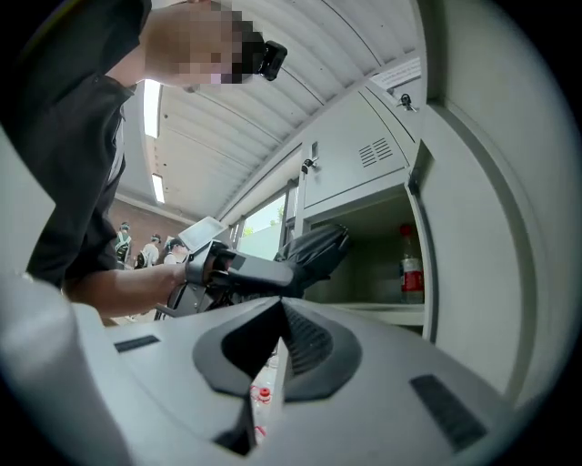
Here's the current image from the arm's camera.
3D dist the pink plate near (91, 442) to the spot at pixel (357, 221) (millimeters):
not in the image
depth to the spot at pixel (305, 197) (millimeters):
396
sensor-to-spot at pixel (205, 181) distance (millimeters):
2633
